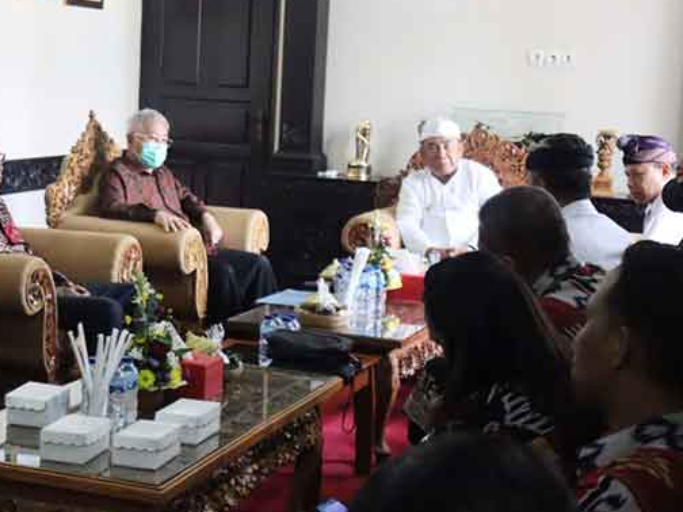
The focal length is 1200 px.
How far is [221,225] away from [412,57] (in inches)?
68.4

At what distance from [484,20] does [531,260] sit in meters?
4.41

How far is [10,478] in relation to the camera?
2500 millimetres

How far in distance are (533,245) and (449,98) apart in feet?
14.4

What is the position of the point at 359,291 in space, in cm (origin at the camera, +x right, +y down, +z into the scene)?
(7, 13, 447)

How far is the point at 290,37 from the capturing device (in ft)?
22.6

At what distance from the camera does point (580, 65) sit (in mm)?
6605

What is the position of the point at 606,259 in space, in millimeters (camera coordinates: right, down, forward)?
(753, 10, 3437)

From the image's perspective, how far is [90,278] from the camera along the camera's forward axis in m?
4.86

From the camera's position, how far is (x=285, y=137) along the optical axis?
6.95 m

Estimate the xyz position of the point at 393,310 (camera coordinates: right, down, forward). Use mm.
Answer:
(204, 215, 4704)

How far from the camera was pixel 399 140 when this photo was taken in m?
6.97

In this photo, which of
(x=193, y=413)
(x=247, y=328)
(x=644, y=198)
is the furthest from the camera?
(x=644, y=198)

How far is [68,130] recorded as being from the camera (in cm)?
612

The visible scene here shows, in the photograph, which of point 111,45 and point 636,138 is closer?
point 636,138

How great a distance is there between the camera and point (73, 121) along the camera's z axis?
6182 millimetres

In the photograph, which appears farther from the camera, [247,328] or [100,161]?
[100,161]

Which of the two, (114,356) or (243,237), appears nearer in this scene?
(114,356)

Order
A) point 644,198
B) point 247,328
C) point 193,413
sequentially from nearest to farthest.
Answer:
point 193,413, point 247,328, point 644,198

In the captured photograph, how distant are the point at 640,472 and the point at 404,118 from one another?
5621 mm

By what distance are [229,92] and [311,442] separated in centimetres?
398

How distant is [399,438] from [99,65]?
2.98 metres

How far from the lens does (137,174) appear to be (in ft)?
18.3
